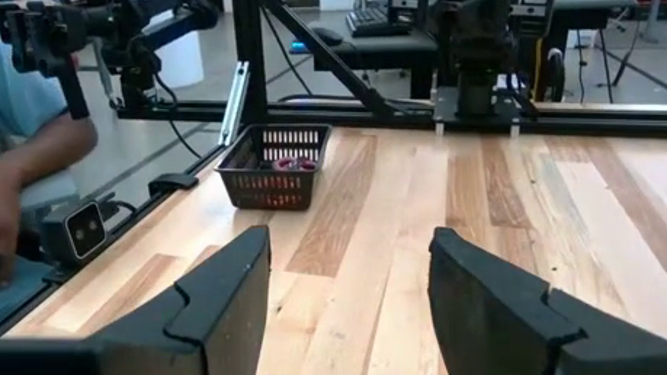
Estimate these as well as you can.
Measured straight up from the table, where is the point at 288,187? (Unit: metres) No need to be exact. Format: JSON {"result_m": 0.03}
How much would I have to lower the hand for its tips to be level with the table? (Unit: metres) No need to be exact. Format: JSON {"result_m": 0.19}
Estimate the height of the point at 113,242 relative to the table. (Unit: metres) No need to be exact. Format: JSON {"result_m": 0.00}
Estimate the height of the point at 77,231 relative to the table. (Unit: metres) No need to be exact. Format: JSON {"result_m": 0.04}
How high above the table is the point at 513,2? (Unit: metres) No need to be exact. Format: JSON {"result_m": 0.20}
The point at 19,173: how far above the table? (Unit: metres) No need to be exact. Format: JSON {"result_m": 0.05}
